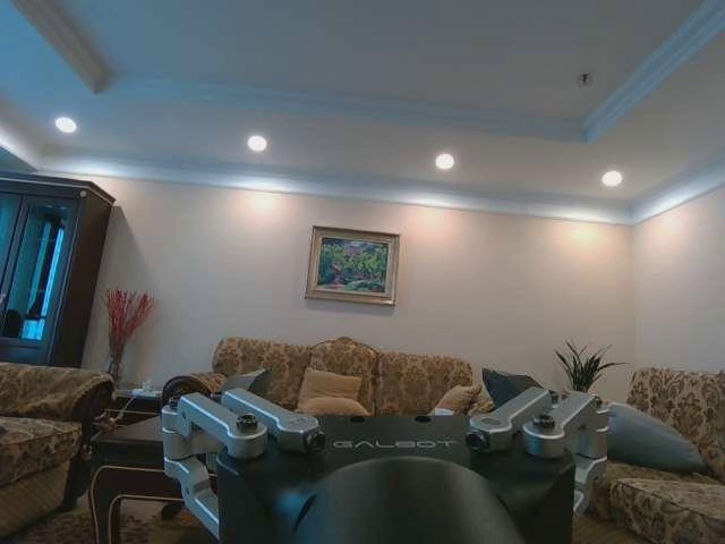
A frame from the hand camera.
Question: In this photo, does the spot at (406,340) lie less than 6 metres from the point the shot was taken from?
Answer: Yes.

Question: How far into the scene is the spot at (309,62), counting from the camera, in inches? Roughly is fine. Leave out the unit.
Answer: 110

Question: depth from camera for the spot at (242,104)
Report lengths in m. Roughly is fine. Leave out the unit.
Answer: 3.10

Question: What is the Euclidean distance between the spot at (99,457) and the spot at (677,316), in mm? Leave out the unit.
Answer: 4002

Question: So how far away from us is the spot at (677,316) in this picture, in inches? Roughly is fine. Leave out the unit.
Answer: 138

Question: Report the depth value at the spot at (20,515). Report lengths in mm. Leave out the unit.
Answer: 1849

